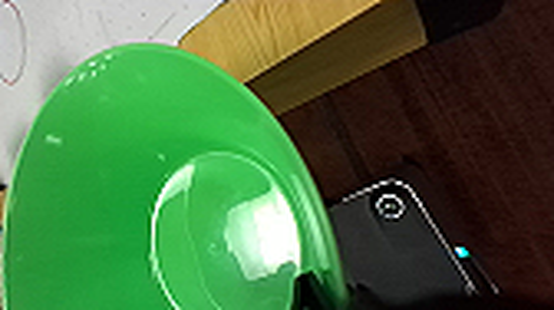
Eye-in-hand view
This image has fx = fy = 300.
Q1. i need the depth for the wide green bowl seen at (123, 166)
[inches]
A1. ~7.1 in

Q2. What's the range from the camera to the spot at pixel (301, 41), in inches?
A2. ~7.4 in

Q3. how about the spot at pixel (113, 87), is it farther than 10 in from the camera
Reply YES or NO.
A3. NO

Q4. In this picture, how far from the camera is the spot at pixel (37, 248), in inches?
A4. ~6.5 in

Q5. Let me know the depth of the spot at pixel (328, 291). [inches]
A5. ~3.9 in

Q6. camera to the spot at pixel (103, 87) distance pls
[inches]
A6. ~5.7 in

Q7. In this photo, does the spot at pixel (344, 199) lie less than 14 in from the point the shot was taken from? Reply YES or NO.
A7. NO

